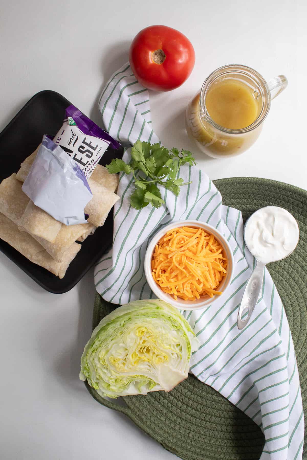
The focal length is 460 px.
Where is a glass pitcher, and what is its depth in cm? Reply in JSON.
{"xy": [220, 134], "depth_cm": 53.3}
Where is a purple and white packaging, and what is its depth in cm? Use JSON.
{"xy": [58, 185], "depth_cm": 52.4}
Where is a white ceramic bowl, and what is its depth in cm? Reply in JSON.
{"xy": [204, 298], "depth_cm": 54.3}
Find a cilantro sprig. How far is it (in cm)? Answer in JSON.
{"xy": [153, 171], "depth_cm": 55.1}
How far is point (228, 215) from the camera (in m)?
0.583
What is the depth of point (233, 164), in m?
0.622
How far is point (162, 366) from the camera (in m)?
0.523
